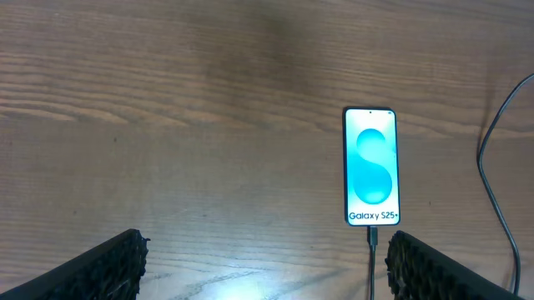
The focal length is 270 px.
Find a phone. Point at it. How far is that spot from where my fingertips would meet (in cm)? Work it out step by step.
Where the fingertips would meet: pixel (266, 246), depth ≈ 9.5 cm
Phone: pixel (370, 122), depth ≈ 36.9 cm
Ahead = object depth - fingertip depth = 36.9 - 9.5 = 27.4 cm
Right of the fingertips ≈ 13.9 cm
Down from the fingertips ≈ -7.3 cm
Total distance = √(ahead² + right² + down²) = √(27.4² + 13.9² + (-7.3)²) = 31.6 cm
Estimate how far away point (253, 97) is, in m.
0.36
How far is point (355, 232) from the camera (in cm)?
35.8
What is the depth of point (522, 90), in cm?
42.0
